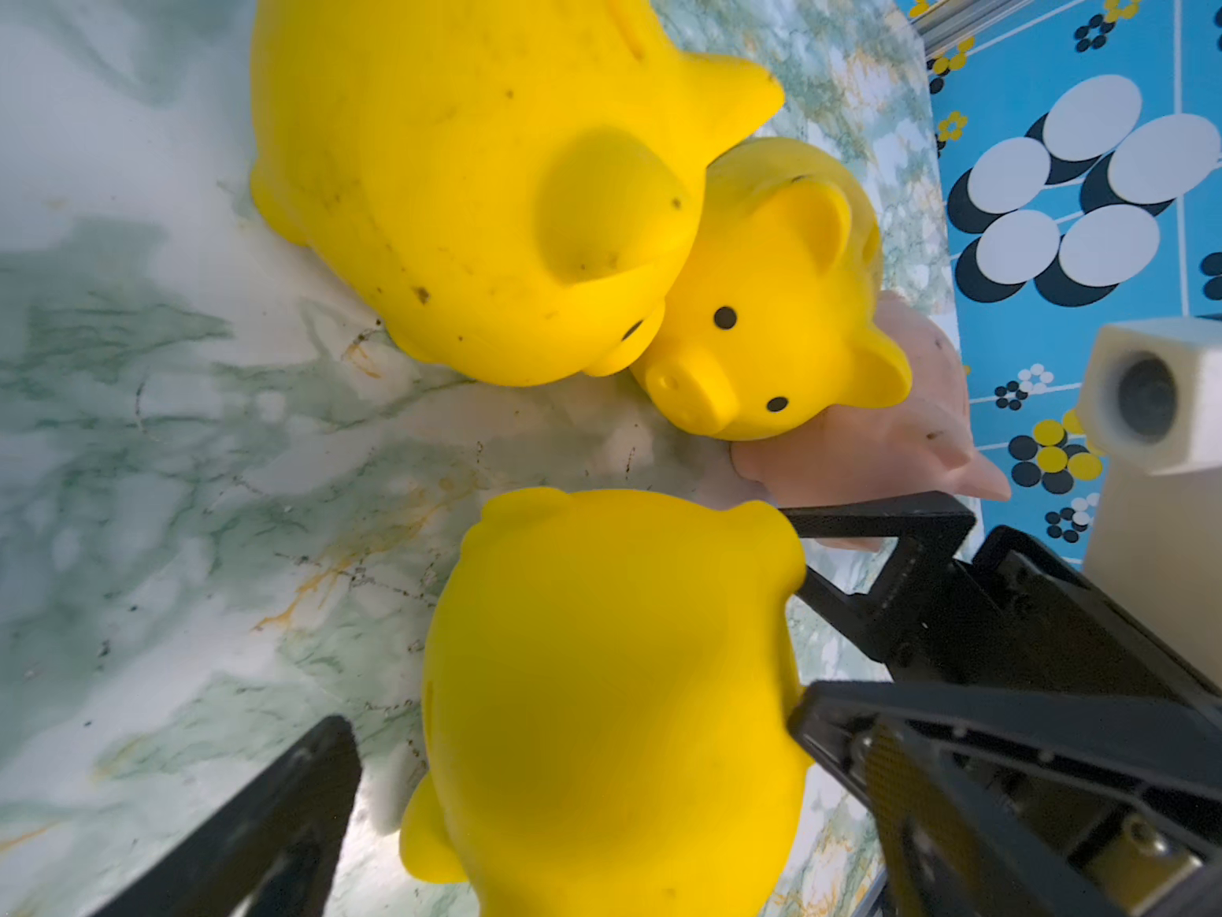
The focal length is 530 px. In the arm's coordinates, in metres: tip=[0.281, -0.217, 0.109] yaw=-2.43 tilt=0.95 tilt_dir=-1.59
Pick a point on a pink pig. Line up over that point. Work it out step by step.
Pink pig: at (862, 454)
Going straight down, the gripper lands at: (540, 721)
Gap right in the image ≈ 0.171 m
Gap up in the image ≈ 0.070 m
Image right, in the arm's axes = (cos(yaw), sin(yaw)) = (cos(-2.43), sin(-2.43)) = (-0.757, -0.653)
Image up, in the arm's axes = (-sin(yaw), cos(yaw)) = (0.653, -0.757)
Move = gap right × image right + gap up × image up = 0.171 × (-0.757, -0.653) + 0.070 × (0.653, -0.757) = (-0.084, -0.165) m
Target = tip + move = (0.281, -0.217) + (-0.084, -0.165) = (0.197, -0.382) m
Length of the move = √((-0.084)² + (-0.165)²) = 0.185 m
Lined up before the move (within 0.02 m)? 0.185 ≥ 0.02, so no
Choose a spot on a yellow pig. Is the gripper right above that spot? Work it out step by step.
Yellow pig: at (768, 346)
Going straight down, the gripper lands at: (540, 721)
Gap right in the image ≈ 0.089 m
Gap up in the image ≈ 0.096 m
Image right, in the arm's axes = (cos(yaw), sin(yaw)) = (cos(-2.43), sin(-2.43)) = (-0.757, -0.653)
Image up, in the arm's axes = (-sin(yaw), cos(yaw)) = (0.653, -0.757)
Move = gap right × image right + gap up × image up = 0.089 × (-0.757, -0.653) + 0.096 × (0.653, -0.757) = (-0.005, -0.131) m
Target = tip + move = (0.281, -0.217) + (-0.005, -0.131) = (0.276, -0.348) m
Length of the move = √((-0.005)² + (-0.131)²) = 0.131 m
Lined up (within 0.02 m)? 0.131 ≥ 0.02, so no
